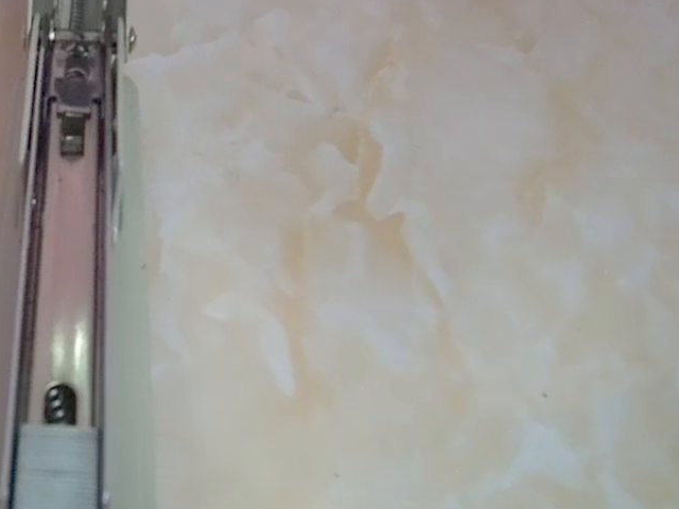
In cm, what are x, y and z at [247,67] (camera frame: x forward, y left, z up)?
(20.9, 2.6, 5.0)

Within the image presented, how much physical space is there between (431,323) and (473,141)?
0.199 feet

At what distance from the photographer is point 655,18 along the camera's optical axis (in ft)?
0.99

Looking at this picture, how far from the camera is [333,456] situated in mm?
170

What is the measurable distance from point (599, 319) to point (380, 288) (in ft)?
0.20

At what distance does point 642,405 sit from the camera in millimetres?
218

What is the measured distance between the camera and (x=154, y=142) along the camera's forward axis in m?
0.18

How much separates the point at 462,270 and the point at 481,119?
0.05 meters

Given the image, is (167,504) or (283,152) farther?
(283,152)

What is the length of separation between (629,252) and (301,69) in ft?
0.33

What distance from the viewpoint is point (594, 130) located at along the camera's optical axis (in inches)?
10.22

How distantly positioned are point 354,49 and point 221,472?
0.426ft

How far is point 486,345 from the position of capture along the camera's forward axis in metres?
0.20

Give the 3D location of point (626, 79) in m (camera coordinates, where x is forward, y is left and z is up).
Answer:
(0.279, -0.083, 0.053)

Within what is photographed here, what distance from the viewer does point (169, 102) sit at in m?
0.19

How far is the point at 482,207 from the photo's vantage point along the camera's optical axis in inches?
8.84

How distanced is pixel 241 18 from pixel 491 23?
3.42 inches

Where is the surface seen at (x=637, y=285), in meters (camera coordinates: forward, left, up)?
(0.237, -0.072, -0.007)

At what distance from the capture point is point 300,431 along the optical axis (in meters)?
0.17

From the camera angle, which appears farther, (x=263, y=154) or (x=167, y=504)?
(x=263, y=154)

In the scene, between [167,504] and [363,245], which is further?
[363,245]
